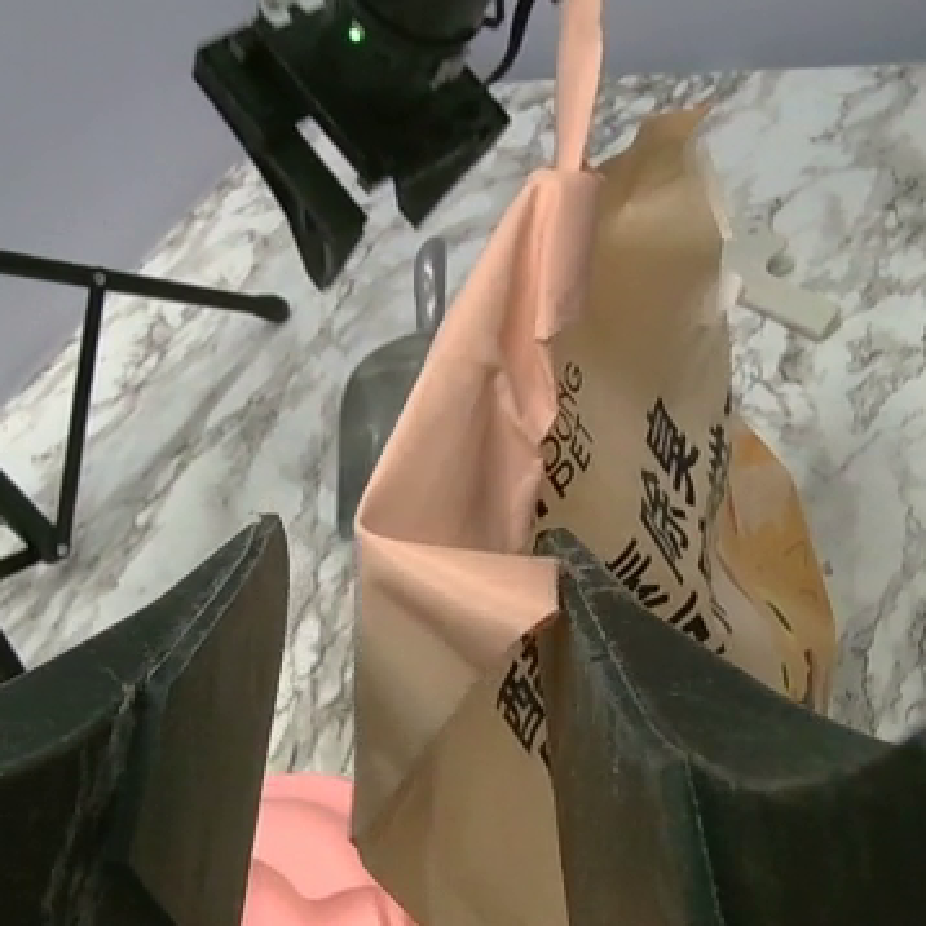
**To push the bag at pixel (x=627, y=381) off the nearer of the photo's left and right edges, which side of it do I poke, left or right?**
left

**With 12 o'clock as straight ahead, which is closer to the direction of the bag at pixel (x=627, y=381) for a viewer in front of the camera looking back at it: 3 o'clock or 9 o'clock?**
9 o'clock

